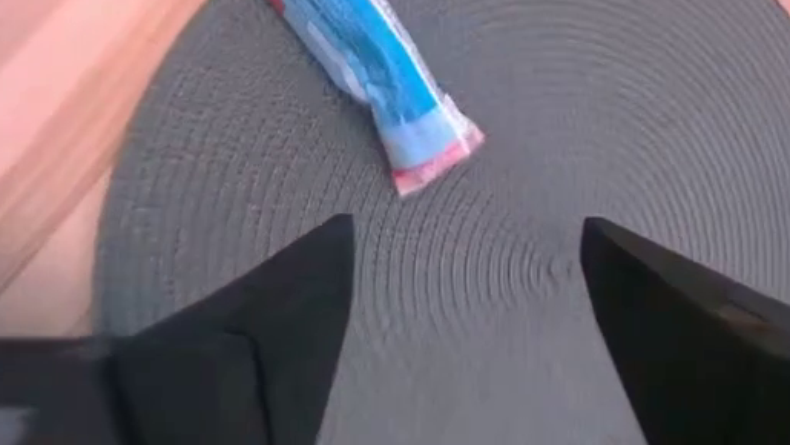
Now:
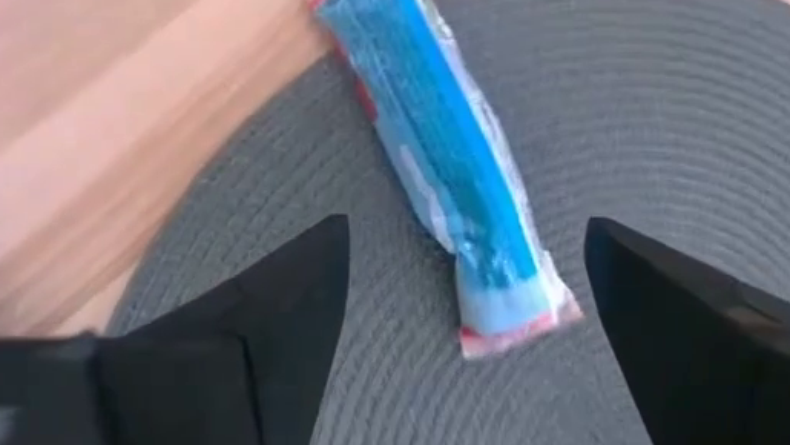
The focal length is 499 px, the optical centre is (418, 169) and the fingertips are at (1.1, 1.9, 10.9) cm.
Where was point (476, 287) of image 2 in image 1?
[391, 125]
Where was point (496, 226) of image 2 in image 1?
[393, 67]
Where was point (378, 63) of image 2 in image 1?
out of view
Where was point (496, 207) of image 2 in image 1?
[390, 53]
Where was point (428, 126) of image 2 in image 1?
out of view
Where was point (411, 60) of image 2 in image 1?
out of view
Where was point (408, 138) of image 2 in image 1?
[310, 13]
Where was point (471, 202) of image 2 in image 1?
[370, 53]
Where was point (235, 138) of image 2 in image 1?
[174, 50]
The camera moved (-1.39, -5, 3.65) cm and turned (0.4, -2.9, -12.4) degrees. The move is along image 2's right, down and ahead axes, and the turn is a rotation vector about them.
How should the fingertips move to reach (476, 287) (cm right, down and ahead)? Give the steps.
In image 1: (391, 125)
Lens distortion: small
Without the rotation = (391, 125) rotated by (-0.4, 2.9, 12.4) degrees = (426, 126)
Disparity in y = 126 − 287 = -161 px
Pixels from centre = 126 − 169 = -43 px
Depth = (focal length × move down − pixels from centre × move ahead) / disparity = (499 × (-5) − (-43) × 3.65) / (-161) = (-2495 − (-156.95)) / (-161) = -2338.05 / (-161) = 14.5 cm
Right of the camera = (x − centre x) × depth / focal length = (476 − 418) × 14.5 / 499 = 1.7 cm
Down from the camera = (y − centre y) × depth / focal length = (287 − 169) × 14.5 / 499 = 3.4 cm
Offset = (right, down, depth) − fingertips = (1.7, 3.4, 14.5) − (1.1, 1.9, 10.9) = (0.6, 1.5, 3.6) cm
Between the fingers? no
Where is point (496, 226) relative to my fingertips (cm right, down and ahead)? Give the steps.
In image 1: (393, 67)
Lens distortion: small
Without the rotation = (393, 67) rotated by (-0.4, 2.9, 12.4) degrees = (440, 70)
Disparity in y = 70 − 226 = -156 px
Pixels from centre = 70 − 169 = -99 px
Depth = (focal length × move down − pixels from centre × move ahead) / disparity = (499 × (-5) − (-99) × 3.65) / (-156) = (-2495 − (-361.35)) / (-156) = -2133.65 / (-156) = 13.7 cm
Right of the camera = (x − centre x) × depth / focal length = (496 − 418) × 13.7 / 499 = 2.1 cm
Down from the camera = (y − centre y) × depth / focal length = (226 − 169) × 13.7 / 499 = 1.6 cm
Offset = (right, down, depth) − fingertips = (2.1, 1.6, 13.7) − (1.1, 1.9, 10.9) = (1.0, -0.3, 2.8) cm
Between the fingers? no
